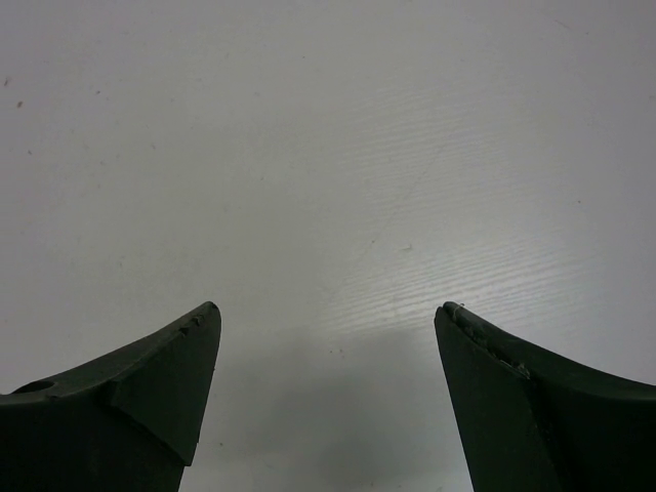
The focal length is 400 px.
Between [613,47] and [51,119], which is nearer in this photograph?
[613,47]

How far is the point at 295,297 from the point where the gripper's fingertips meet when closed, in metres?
0.12

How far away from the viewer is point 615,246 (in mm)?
254

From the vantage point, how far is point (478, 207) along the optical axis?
0.27m

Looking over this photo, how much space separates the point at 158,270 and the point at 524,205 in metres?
0.26

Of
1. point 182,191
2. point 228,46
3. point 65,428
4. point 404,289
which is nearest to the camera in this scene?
point 65,428

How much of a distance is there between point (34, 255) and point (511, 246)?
34.4 centimetres

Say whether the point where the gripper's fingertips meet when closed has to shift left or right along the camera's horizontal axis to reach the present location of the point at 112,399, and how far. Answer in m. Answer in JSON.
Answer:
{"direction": "left", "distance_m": 0.039}

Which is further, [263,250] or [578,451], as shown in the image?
[263,250]

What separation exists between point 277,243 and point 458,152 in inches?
5.52

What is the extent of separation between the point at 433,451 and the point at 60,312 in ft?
0.89

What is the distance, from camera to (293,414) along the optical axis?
0.839 feet

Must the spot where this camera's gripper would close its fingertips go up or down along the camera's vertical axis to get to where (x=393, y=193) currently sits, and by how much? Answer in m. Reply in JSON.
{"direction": "up", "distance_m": 0.061}

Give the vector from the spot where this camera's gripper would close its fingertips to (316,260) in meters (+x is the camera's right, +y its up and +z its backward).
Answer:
(-0.009, 0.015, -0.125)

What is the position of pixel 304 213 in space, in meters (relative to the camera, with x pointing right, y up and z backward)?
(-0.020, 0.024, -0.282)

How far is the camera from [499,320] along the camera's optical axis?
0.25m

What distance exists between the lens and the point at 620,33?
28.2 centimetres

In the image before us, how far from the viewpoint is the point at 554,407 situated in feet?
0.23

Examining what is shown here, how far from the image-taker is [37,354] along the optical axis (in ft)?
0.93

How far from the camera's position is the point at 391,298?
0.26 meters

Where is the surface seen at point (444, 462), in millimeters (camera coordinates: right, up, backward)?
(67, -129, -240)

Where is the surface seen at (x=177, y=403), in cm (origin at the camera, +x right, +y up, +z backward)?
(-4.1, -4.1, -10.5)

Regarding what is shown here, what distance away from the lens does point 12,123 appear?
32.7 centimetres

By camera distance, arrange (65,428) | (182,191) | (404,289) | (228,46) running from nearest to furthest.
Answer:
(65,428) < (404,289) < (182,191) < (228,46)

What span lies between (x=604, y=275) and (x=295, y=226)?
201mm

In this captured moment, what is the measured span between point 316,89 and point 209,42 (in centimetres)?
10.0
